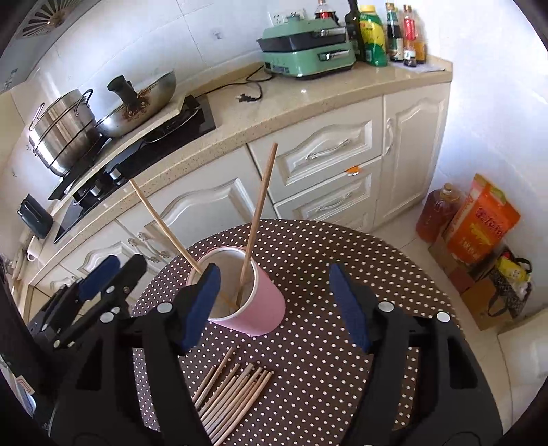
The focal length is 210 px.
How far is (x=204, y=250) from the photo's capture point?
362 mm

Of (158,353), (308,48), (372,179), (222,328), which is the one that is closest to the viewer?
(158,353)

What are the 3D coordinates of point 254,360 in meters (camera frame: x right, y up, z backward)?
(-0.027, -0.194, -0.226)

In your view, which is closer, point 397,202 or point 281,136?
point 281,136

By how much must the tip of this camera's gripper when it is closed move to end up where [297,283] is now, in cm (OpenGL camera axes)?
(2.9, -6.3, -15.4)

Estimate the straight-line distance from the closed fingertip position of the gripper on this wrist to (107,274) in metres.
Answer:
0.154

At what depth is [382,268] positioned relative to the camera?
0.258m

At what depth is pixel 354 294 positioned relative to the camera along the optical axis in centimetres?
8.3

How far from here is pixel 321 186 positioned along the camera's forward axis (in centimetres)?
63.4

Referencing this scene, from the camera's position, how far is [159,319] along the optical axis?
6.7cm

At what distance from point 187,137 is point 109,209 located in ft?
0.921

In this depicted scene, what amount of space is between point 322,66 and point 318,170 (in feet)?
1.029

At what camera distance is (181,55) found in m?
0.652

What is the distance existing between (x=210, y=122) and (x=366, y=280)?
0.494 m

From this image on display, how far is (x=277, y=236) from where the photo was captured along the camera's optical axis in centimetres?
34.1

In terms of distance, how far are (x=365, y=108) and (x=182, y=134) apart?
0.507m

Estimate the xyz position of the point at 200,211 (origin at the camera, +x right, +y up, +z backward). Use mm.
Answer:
(-202, 2, -545)

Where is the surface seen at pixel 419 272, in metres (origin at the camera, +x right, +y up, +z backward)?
(0.198, -0.084, -0.234)

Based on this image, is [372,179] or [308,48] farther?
[372,179]

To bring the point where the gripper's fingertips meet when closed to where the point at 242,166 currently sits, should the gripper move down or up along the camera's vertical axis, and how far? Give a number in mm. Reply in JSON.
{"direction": "up", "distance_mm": 146}

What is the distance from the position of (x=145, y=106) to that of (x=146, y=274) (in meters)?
0.565

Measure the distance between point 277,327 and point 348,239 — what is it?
0.162 meters

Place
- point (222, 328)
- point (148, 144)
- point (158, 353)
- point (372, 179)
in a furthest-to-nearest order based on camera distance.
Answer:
point (372, 179) → point (148, 144) → point (222, 328) → point (158, 353)

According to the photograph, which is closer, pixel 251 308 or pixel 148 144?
pixel 251 308

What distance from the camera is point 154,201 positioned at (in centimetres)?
46.9

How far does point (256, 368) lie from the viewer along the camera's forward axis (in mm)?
218

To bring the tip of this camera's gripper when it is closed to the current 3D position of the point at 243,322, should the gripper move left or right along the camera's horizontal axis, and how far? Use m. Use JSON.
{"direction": "left", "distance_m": 0.033}
